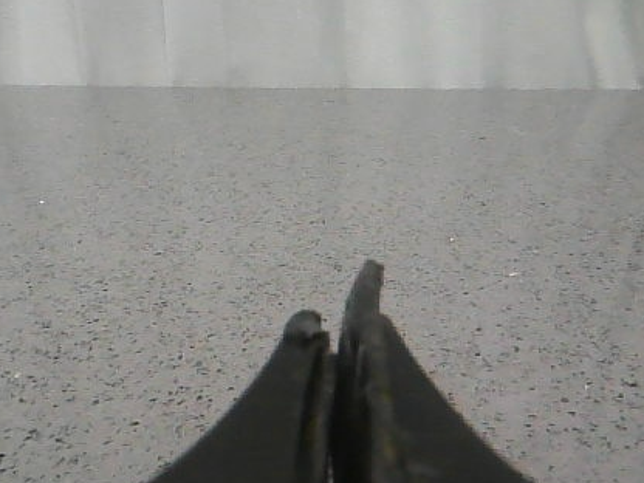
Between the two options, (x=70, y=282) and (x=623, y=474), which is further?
(x=70, y=282)

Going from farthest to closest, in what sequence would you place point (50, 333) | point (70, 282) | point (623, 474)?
point (70, 282) > point (50, 333) > point (623, 474)

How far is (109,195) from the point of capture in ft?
1.613

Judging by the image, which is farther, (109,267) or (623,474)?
(109,267)

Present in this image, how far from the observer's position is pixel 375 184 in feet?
1.647

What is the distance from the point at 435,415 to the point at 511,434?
0.187 metres

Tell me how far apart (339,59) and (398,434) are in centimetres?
72.0

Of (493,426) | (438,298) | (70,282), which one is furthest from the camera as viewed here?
(70,282)

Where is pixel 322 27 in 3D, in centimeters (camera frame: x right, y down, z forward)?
(0.1, -21.7, 75.8)

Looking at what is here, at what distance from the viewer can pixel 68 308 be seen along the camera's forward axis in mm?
353

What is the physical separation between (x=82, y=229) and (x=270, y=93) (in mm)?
362

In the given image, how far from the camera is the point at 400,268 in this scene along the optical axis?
1.255 feet

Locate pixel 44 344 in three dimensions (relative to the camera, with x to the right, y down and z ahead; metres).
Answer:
(-0.115, 0.042, 0.325)

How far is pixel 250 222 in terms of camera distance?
44.5 centimetres

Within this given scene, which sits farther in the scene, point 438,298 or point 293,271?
point 293,271

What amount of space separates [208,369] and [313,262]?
0.105 metres

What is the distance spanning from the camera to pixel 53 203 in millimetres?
481

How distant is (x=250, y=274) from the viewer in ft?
1.249

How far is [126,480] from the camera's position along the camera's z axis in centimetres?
24.7

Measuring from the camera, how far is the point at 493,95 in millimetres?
744

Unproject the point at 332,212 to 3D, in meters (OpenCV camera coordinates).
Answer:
(0.006, -0.017, 0.456)

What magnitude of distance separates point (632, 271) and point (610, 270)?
0.010 m

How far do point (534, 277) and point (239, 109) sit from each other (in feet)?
1.322
